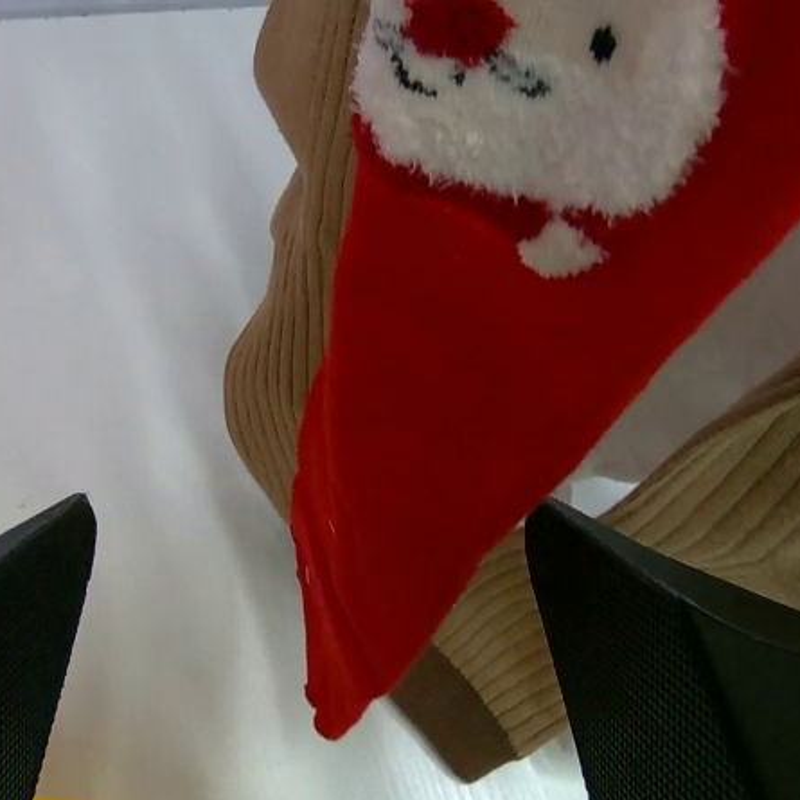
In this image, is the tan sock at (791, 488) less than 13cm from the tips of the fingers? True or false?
true
